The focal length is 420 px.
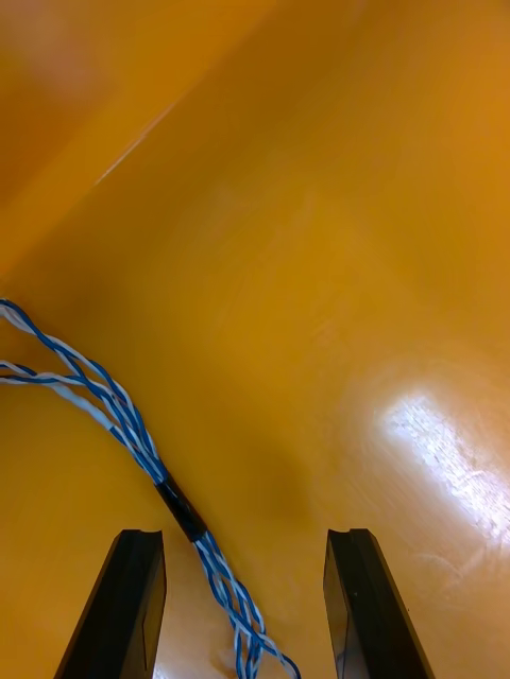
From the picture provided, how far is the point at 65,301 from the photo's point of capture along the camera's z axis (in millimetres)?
110

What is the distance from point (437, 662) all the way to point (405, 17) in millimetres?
186

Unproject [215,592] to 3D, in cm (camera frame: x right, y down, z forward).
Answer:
(-0.9, 7.3, 11.9)

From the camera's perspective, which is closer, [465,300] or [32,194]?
[32,194]

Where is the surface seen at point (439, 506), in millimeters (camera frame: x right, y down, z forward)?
(57, 49, 122)

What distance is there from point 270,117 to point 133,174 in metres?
0.039

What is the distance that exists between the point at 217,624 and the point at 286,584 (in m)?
0.023

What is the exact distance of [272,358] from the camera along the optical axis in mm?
115

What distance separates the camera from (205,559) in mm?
117

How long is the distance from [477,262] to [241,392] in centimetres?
7.5

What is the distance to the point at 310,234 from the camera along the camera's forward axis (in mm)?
113

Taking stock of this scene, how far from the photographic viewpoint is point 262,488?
11.8 centimetres

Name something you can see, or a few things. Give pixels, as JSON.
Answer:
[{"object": "twisted blue-and-white cable", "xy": [118, 407]}]

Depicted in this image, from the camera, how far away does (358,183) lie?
0.113 m

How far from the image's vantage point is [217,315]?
11.3cm

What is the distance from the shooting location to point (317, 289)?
114 mm
